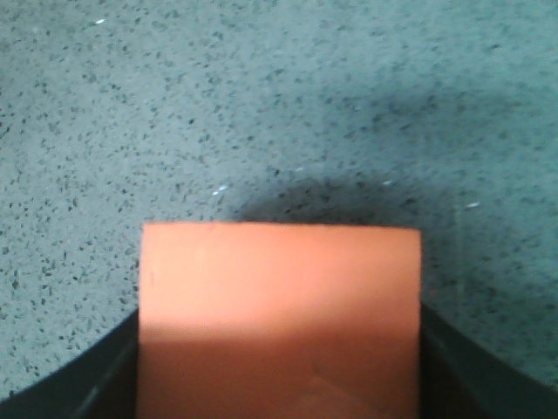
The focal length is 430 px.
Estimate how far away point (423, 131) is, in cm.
17.3
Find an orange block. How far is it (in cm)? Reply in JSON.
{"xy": [270, 320], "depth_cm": 8.9}
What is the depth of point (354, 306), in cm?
9.0
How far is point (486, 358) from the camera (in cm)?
7.7
